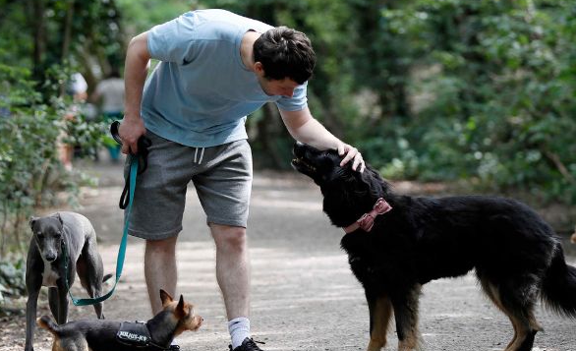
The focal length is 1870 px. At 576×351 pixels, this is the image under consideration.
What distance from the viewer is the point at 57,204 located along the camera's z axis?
19.7 m

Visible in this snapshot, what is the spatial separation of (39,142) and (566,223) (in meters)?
9.28

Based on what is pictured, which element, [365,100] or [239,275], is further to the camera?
[365,100]

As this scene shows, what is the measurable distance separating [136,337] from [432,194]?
76.9 feet

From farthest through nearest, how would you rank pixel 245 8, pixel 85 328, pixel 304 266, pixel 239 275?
pixel 245 8
pixel 304 266
pixel 239 275
pixel 85 328

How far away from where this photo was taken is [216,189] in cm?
1088

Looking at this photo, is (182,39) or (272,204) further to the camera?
(272,204)

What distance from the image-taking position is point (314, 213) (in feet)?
94.7

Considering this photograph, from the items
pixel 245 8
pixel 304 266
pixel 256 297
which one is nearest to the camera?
pixel 256 297

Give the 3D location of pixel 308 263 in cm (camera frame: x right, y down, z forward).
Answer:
(22, 96, 2024)

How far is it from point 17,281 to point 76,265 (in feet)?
14.2

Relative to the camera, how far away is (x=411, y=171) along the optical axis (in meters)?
39.5

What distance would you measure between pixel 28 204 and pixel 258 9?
90.7 ft

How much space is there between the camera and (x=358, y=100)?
4771 cm

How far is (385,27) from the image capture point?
42731mm

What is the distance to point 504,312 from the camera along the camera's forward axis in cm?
1089

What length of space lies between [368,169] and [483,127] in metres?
22.9

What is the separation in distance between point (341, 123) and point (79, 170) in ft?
92.5

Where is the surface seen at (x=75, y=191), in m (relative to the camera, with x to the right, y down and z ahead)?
(-2.02, 0.15, 17.77)

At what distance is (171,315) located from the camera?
9379 mm

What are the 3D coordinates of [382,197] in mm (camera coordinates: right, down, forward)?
(533, 122, 10531)

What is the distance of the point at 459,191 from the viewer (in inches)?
1314

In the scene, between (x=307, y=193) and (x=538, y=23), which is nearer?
(x=538, y=23)
